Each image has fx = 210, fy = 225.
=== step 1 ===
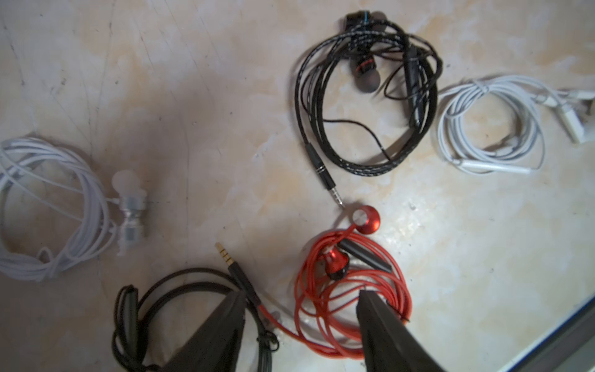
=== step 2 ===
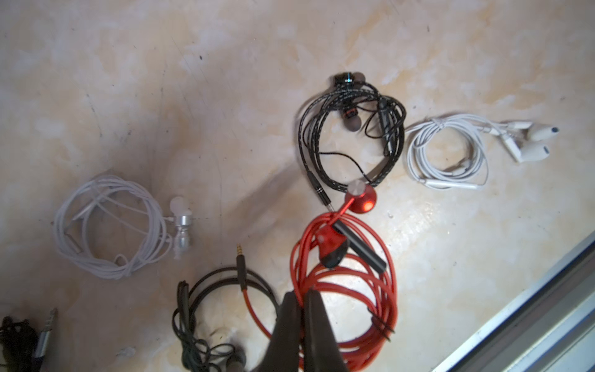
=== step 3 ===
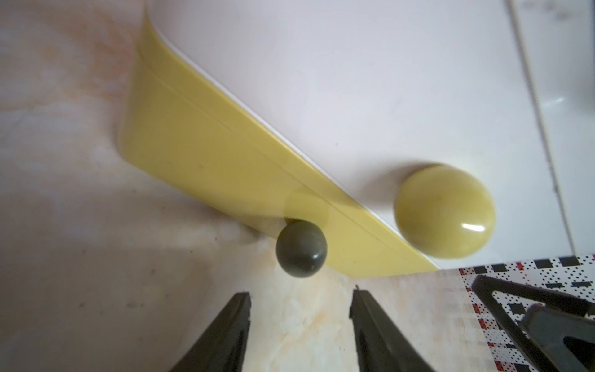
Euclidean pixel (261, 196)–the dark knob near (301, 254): 3.3cm
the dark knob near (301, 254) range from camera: 10.2cm
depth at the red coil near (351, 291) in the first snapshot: 12.5cm
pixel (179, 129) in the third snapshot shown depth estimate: 7.5cm
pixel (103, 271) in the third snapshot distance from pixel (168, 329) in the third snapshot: 3.5cm
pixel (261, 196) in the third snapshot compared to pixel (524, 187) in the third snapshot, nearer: pixel (524, 187) in the third snapshot
